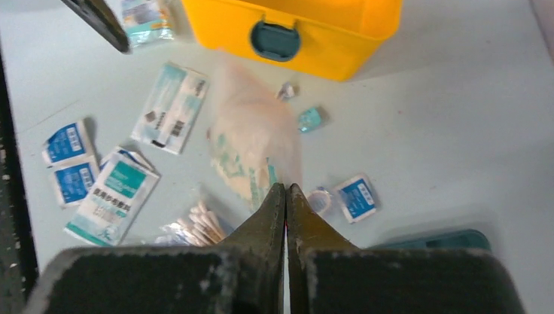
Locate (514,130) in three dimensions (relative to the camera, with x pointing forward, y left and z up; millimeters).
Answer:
(424, -322, 36)

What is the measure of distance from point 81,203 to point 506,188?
0.520 metres

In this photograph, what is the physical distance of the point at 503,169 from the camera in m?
0.415

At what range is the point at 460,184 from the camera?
16.05 inches

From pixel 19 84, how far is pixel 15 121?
0.145 feet

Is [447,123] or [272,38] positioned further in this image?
[447,123]

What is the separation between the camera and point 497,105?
0.427 metres

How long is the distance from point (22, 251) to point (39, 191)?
0.216 ft

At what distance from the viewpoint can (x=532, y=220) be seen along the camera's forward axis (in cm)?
40.8

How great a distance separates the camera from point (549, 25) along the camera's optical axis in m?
0.444

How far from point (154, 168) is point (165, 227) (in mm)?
69

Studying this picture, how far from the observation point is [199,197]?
38.1cm

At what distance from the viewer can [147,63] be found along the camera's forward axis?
0.399 metres

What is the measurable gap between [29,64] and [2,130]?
0.273 ft

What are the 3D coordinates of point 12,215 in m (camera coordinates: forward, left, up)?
(0.362, 0.290, -0.064)

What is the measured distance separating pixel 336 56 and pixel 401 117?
0.437 feet

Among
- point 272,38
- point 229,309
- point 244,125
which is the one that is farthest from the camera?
point 272,38

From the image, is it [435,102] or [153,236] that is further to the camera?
[435,102]

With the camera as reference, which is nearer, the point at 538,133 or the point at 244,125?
the point at 244,125

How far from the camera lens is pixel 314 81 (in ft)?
1.352

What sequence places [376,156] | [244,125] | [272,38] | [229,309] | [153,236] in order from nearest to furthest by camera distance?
[229,309], [244,125], [272,38], [153,236], [376,156]

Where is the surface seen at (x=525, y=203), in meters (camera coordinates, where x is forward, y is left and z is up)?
(0.411, -0.325, -0.061)

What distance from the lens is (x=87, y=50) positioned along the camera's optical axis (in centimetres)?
39.5
